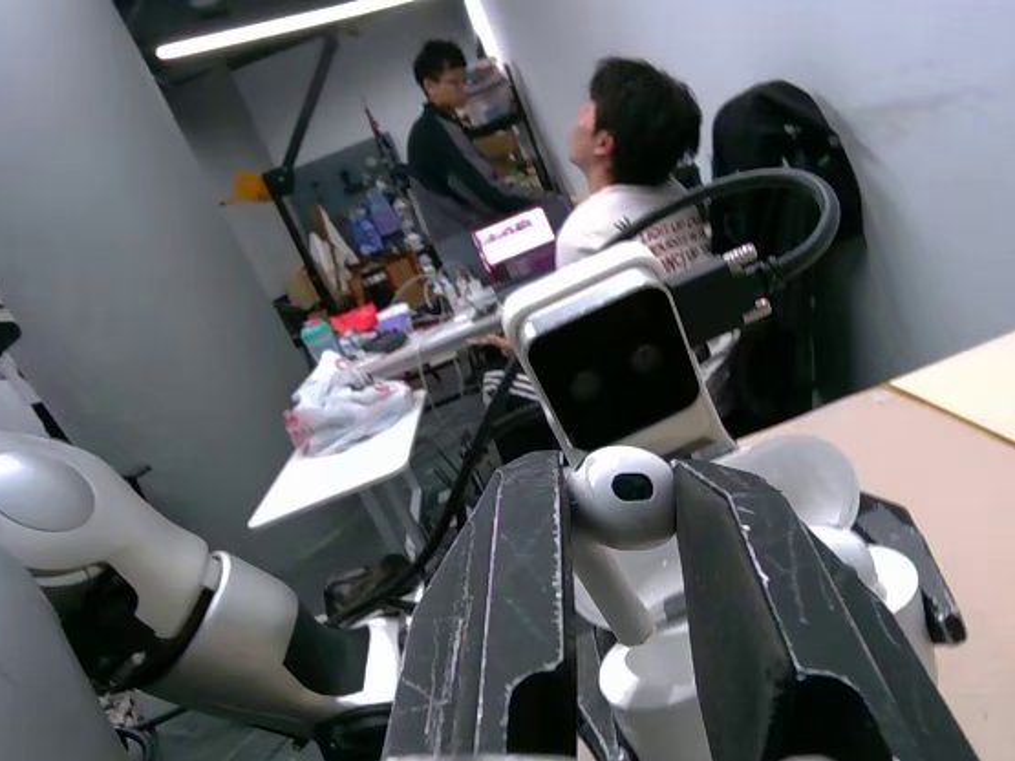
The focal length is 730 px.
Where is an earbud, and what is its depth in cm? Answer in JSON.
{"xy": [624, 485], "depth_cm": 10.1}
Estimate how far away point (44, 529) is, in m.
0.264
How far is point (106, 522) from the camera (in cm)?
28.4
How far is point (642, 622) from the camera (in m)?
0.157
